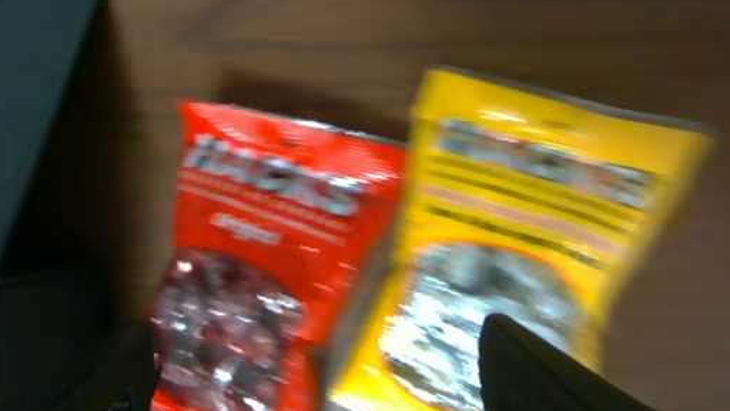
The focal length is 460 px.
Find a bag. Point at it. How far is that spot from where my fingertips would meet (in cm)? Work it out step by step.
Where the fingertips would meet: at (308, 352), depth ≈ 9.5 cm
Bag: at (287, 181), depth ≈ 22.4 cm
Ahead = object depth - fingertip depth = 22.4 - 9.5 = 12.9 cm
Right of the fingertips ≈ -1.1 cm
Down from the fingertips ≈ -3.5 cm
Total distance = √(ahead² + right² + down²) = √(12.9² + (-1.1)² + (-3.5)²) = 13.4 cm
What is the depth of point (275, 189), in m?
0.224
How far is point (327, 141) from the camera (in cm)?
22.3
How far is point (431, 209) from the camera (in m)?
0.208
